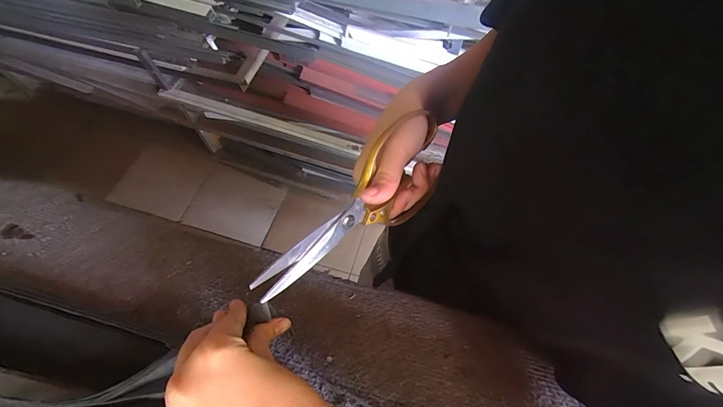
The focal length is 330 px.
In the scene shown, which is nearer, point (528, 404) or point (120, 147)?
point (528, 404)

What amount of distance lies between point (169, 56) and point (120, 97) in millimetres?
626

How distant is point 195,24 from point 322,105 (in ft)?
1.325

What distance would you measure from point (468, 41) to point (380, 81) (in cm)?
36.4

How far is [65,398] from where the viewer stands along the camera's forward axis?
0.250 meters

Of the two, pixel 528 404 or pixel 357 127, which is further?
pixel 357 127

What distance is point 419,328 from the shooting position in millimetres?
317

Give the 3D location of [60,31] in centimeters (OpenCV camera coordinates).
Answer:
(-80.1, -45.6, 88.6)

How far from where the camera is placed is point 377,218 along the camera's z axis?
28.3 cm

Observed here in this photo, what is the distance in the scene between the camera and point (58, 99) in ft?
4.570

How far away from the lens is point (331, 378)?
0.296m

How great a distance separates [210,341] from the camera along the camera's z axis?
18.6 cm

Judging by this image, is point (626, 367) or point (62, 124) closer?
point (626, 367)

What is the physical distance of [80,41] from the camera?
2.936 ft

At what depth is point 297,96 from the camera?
1.059 m

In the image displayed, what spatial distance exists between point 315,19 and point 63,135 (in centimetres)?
126.6

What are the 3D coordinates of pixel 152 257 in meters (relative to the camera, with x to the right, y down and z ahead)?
(-0.220, 0.057, 0.350)

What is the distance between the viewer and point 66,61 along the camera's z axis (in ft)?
3.705

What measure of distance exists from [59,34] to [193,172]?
74.4 centimetres

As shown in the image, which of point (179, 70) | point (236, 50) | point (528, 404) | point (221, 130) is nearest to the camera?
point (528, 404)

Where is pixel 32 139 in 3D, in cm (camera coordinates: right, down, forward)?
(-141.7, -27.7, 143.5)

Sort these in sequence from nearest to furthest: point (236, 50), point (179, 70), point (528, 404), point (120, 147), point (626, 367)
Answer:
point (626, 367)
point (528, 404)
point (179, 70)
point (236, 50)
point (120, 147)

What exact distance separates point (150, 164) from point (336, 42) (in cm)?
104.0
